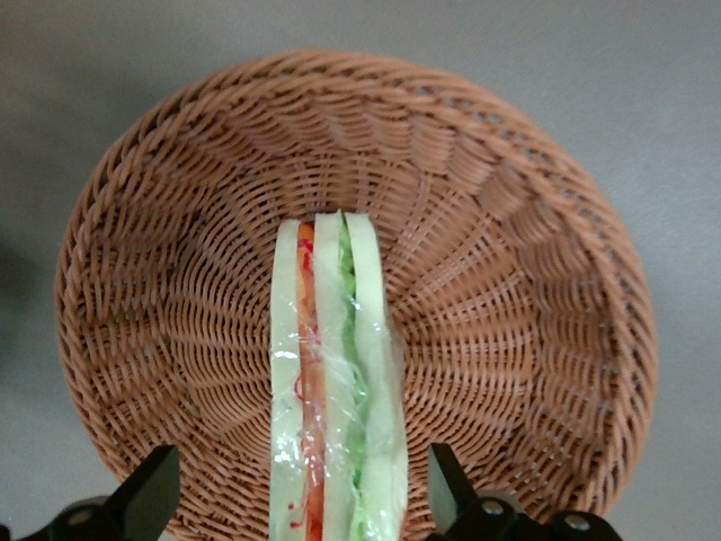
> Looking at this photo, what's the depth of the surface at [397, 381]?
Close to 182 mm.
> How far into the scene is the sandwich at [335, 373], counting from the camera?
Approximately 173 mm.
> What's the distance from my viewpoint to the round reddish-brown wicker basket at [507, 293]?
226 mm or so.
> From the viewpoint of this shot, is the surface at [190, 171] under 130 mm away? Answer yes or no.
No.
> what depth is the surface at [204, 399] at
About 275 mm.
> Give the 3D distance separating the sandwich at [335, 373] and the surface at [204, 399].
I get 141 mm.
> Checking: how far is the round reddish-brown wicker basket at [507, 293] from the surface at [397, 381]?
My estimate is 83 mm.
